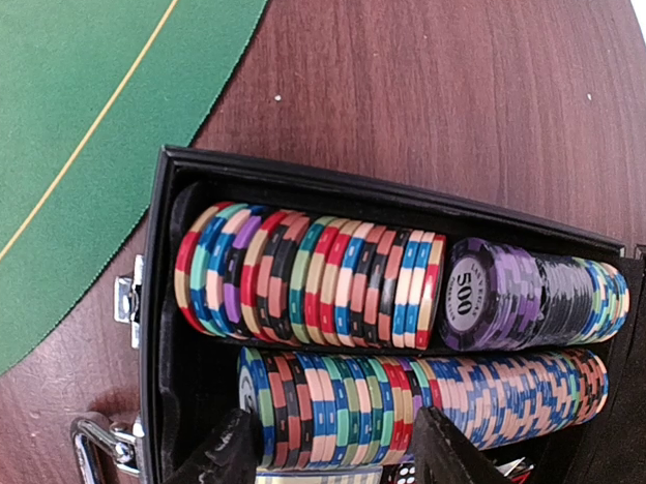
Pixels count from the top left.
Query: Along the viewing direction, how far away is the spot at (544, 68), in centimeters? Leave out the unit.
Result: 15.4
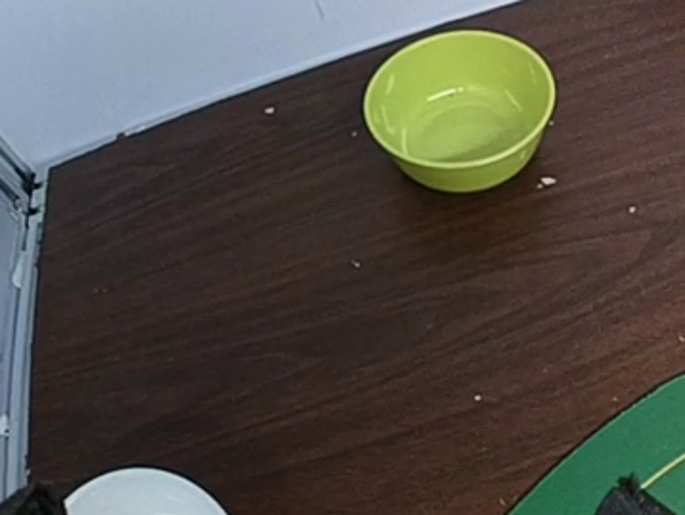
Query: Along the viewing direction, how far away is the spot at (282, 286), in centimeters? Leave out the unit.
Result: 38.7
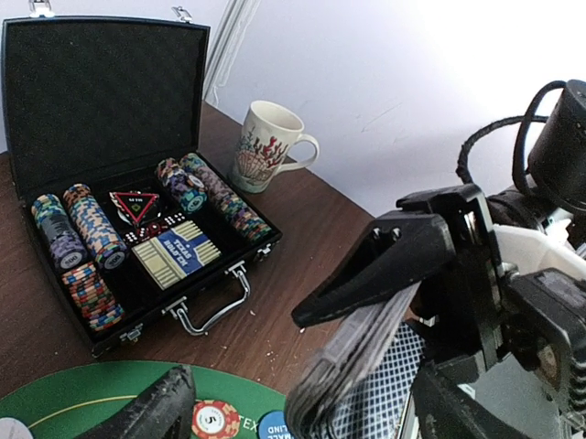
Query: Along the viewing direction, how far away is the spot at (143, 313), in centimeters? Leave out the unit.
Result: 26.5
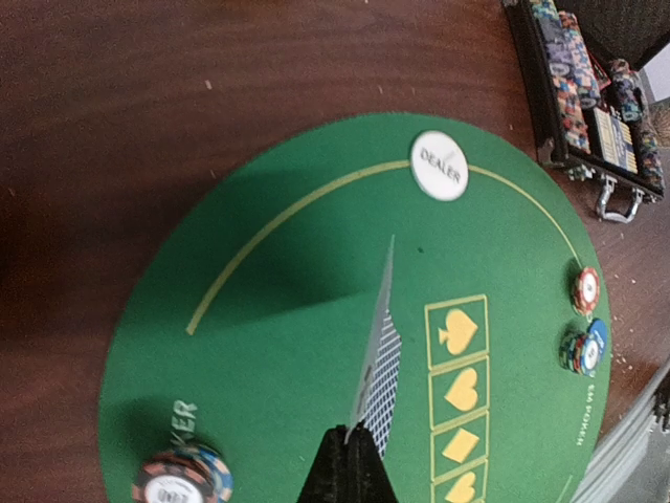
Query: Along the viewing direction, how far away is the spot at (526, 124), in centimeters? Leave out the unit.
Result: 27.7
